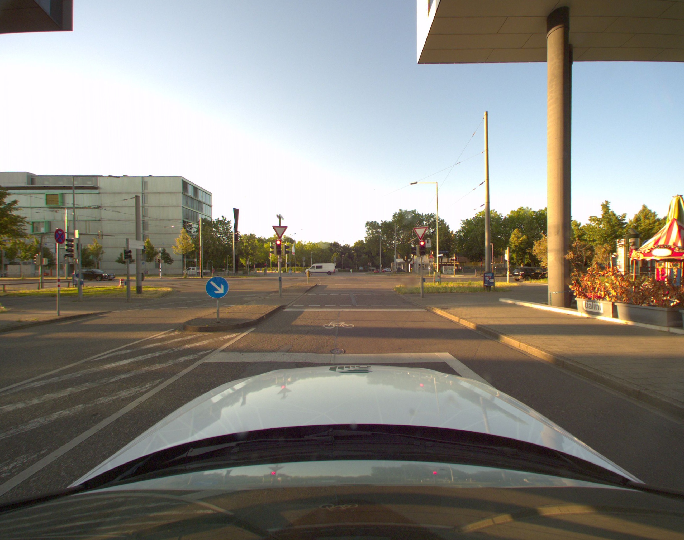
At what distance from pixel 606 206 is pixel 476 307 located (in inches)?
924

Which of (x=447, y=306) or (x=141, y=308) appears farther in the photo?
(x=141, y=308)

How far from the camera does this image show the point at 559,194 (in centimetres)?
921

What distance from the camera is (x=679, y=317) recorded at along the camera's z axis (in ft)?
17.5

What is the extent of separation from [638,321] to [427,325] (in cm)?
484

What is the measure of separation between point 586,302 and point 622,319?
0.99 m

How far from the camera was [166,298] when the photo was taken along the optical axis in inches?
619

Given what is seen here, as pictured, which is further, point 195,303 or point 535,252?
point 195,303

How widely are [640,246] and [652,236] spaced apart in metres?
0.36

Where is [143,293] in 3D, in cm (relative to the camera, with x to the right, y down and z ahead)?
(-1360, 167, 1710)

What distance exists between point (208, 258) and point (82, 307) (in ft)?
191

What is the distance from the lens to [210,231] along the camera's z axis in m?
63.5

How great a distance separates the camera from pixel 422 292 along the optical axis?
16432mm

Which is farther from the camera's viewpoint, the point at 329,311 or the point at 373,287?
the point at 373,287

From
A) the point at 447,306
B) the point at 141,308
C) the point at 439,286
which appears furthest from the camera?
the point at 439,286

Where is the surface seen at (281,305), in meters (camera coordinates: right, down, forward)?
(-2.64, 1.49, 10.37)

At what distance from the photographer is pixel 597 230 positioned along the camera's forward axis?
74.1 ft

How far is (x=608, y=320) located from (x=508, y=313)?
2217 millimetres

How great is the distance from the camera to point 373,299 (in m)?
13.5

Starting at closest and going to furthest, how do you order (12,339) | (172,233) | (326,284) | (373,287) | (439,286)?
1. (12,339)
2. (439,286)
3. (373,287)
4. (326,284)
5. (172,233)

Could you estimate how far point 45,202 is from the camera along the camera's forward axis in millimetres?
67480

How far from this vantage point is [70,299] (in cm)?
1492

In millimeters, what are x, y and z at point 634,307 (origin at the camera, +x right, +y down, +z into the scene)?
(6850, 915, 6085)
